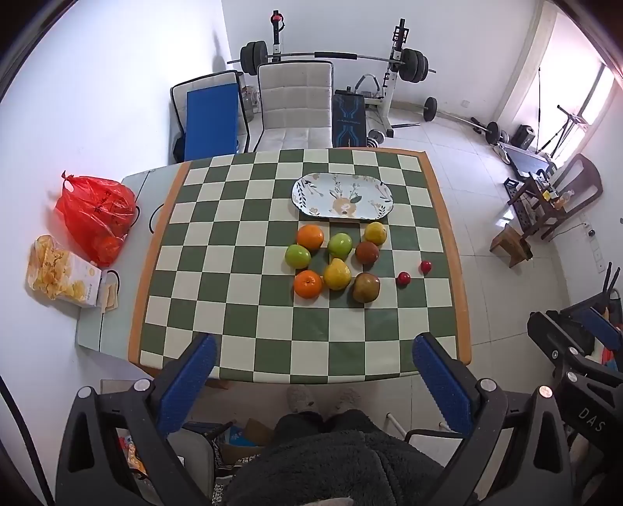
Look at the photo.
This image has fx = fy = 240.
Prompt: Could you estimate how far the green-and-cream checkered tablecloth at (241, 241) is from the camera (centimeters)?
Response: It's about 59.5 centimetres away.

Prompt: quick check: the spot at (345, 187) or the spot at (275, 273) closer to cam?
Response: Looks like the spot at (275, 273).

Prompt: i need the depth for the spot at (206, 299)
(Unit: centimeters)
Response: About 53.3 centimetres.

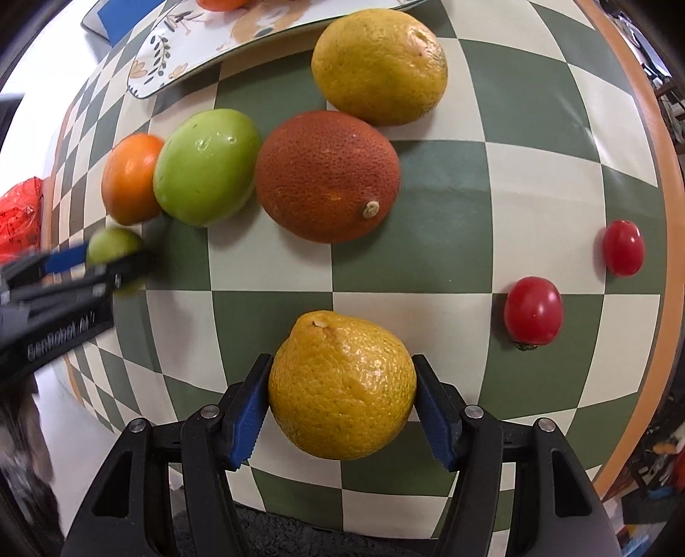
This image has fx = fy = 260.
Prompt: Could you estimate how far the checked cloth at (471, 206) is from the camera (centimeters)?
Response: It's about 10.7 centimetres away.

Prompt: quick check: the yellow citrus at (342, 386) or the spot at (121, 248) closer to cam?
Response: Looks like the yellow citrus at (342, 386).

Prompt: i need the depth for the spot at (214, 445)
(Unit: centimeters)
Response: About 5.8 centimetres.

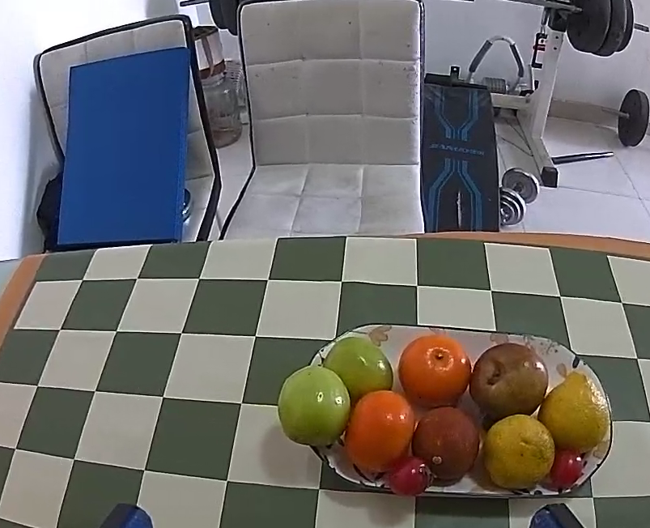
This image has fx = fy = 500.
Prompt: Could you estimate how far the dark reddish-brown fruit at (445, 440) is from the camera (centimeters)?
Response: It's about 34.0 centimetres away.

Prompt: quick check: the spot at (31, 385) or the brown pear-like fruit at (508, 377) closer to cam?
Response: Looks like the brown pear-like fruit at (508, 377).

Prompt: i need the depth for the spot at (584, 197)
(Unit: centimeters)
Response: About 178.3 centimetres.

